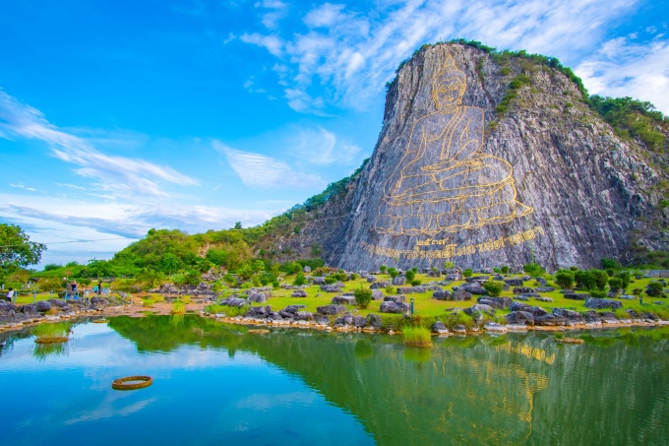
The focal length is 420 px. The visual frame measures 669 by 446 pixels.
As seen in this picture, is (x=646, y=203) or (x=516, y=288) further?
(x=646, y=203)

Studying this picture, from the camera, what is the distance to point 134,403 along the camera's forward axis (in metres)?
10.4

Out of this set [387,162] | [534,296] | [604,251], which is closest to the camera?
[534,296]

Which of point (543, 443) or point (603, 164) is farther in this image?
point (603, 164)

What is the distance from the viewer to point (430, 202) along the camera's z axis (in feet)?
156

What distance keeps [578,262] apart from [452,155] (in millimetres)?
18943

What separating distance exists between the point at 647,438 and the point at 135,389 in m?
12.2

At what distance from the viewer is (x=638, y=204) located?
135 feet

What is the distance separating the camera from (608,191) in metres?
42.9

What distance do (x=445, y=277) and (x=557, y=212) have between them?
1737 cm

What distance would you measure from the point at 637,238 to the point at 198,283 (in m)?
43.4

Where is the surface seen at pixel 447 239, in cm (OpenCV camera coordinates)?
(1159, 172, 4312)

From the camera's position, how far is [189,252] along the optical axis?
61125 mm

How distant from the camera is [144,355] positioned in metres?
15.5

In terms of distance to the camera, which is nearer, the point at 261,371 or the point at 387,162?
the point at 261,371

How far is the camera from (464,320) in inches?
747

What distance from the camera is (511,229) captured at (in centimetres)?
4069

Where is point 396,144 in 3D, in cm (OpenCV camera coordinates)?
(879, -1108, 5903)

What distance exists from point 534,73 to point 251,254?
48.2 meters

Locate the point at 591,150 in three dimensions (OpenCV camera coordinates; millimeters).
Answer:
(28242, -7992, 46031)

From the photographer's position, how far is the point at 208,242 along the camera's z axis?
66.5 metres

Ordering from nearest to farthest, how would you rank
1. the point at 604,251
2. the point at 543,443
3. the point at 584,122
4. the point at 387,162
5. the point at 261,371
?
the point at 543,443
the point at 261,371
the point at 604,251
the point at 584,122
the point at 387,162

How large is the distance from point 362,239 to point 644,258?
2816cm
